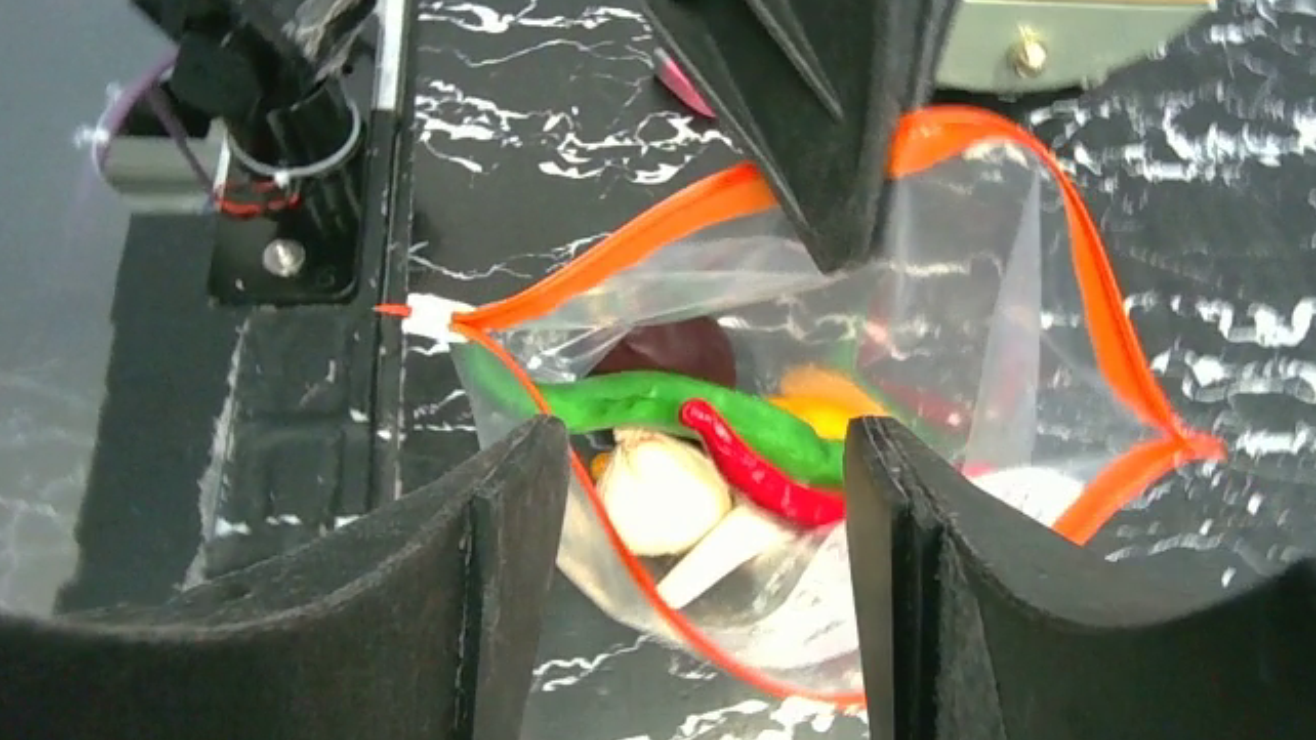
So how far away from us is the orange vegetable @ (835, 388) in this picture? About 0.233 m.
